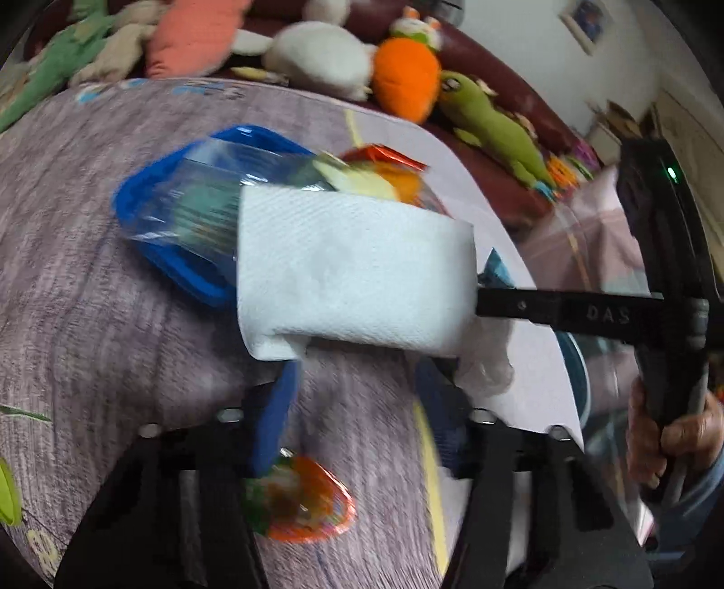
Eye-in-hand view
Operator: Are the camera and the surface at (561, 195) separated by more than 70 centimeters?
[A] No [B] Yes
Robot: [B]
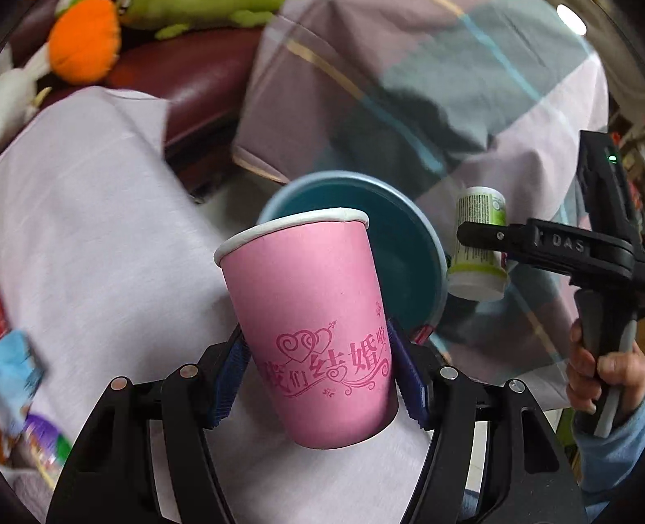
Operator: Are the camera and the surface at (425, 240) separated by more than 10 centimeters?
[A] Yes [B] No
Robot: [A]
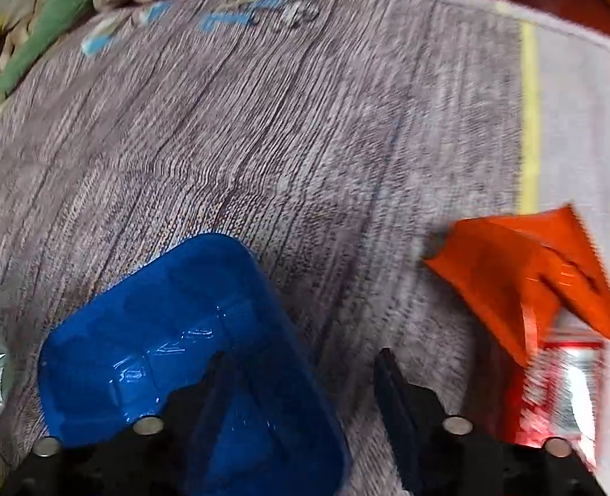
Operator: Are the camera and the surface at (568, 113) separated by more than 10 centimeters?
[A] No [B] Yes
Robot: [B]
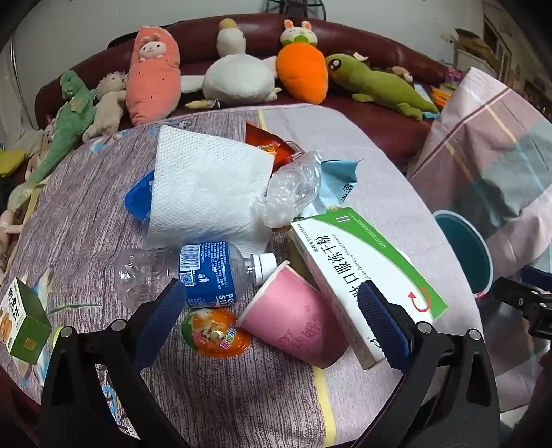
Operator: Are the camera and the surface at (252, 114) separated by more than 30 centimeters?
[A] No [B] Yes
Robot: [B]
